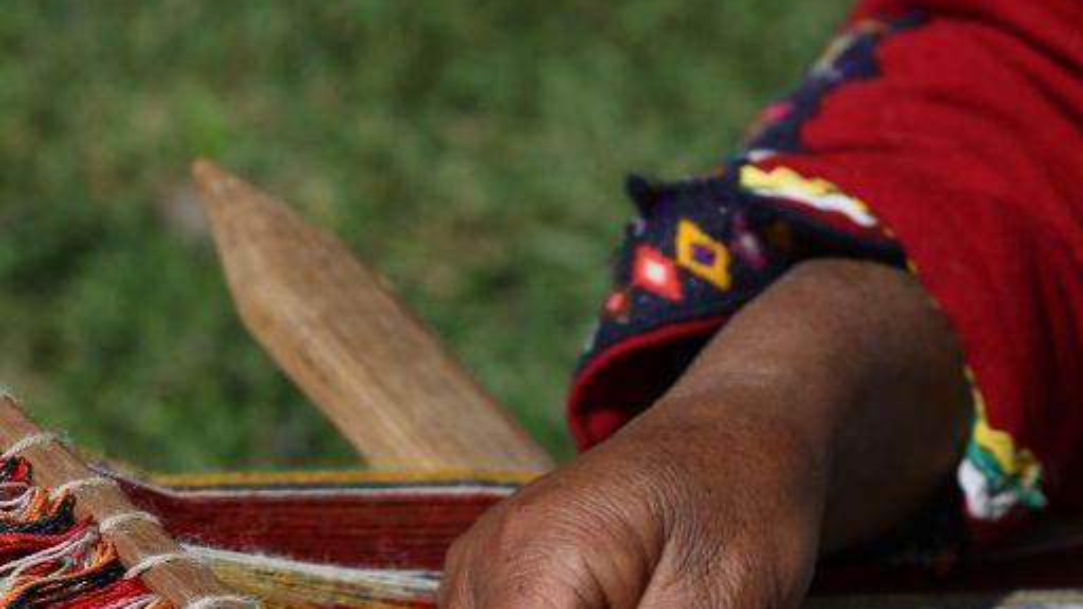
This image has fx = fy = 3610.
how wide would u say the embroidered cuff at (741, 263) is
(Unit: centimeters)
14.0
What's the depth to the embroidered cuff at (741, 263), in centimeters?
103.2
